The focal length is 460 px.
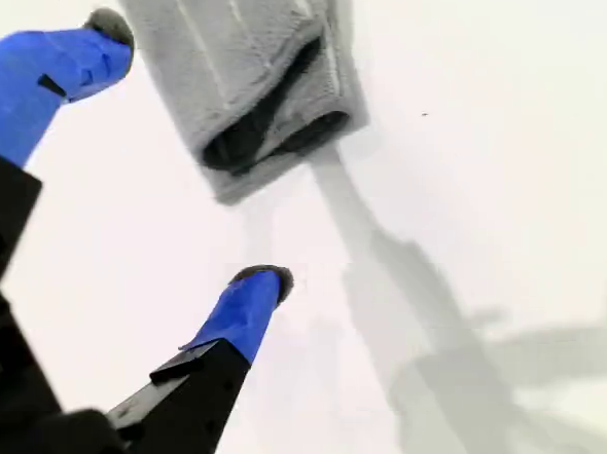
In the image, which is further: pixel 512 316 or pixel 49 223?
pixel 49 223

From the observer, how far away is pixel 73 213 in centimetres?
27.4

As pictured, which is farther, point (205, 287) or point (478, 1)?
point (205, 287)

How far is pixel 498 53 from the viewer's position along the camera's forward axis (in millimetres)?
144

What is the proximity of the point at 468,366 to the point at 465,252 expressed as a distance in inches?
1.66

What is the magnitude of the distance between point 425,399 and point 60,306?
23.5cm

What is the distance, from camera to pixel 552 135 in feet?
0.464

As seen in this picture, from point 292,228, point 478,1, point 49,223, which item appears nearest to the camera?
point 478,1

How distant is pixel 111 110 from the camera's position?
9.60 inches

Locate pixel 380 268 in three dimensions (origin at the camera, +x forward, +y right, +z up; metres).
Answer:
(0.178, 0.030, -0.016)

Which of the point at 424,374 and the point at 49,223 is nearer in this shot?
the point at 424,374

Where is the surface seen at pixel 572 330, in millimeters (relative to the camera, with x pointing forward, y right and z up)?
(147, 86, -33)

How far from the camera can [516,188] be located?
0.493 ft

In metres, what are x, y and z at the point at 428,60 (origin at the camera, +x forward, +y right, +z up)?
(0.156, 0.042, 0.056)

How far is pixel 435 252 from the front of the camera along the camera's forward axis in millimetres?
170

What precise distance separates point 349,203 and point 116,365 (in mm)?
184

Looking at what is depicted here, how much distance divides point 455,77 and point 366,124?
0.035 meters

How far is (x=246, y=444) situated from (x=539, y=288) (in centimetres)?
15.9

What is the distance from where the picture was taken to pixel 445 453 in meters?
0.175

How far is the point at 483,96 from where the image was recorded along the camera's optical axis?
15.0cm

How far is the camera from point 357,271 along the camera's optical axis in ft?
0.601

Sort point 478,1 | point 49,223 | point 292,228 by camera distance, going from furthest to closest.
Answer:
point 49,223
point 292,228
point 478,1

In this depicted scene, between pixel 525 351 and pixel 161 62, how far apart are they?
0.630 feet
